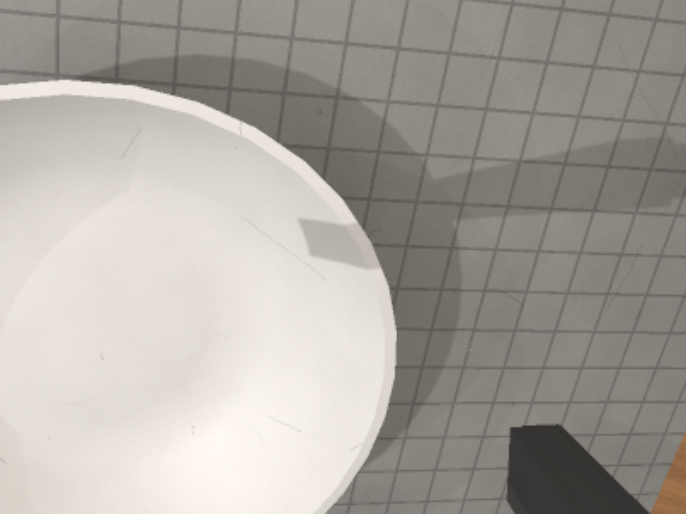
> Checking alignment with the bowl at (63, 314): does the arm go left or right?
left
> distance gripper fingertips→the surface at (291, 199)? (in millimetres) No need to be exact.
97
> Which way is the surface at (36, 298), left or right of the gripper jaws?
left
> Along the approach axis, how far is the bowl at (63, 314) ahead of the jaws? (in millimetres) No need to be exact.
115
